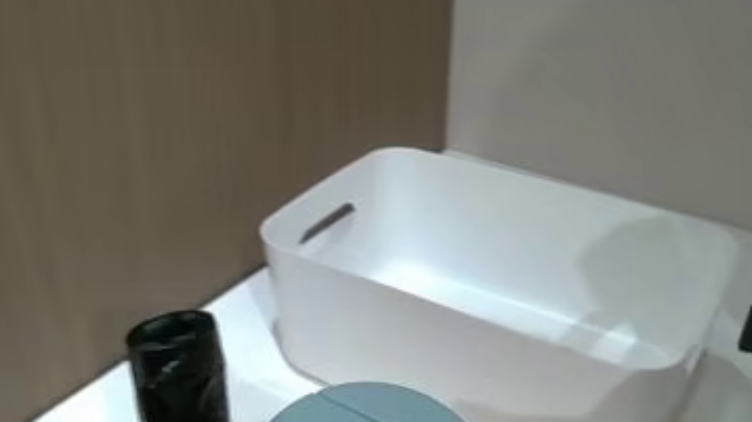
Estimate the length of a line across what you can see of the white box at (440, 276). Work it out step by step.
True size ~ 30.0 cm
Edges: (276, 212), (689, 374)
Size in the image = sqrt((689 - 276)**2 + (374 - 212)**2) = 444 px
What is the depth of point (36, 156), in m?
0.536
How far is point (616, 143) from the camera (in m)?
0.867
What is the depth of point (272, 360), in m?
0.652
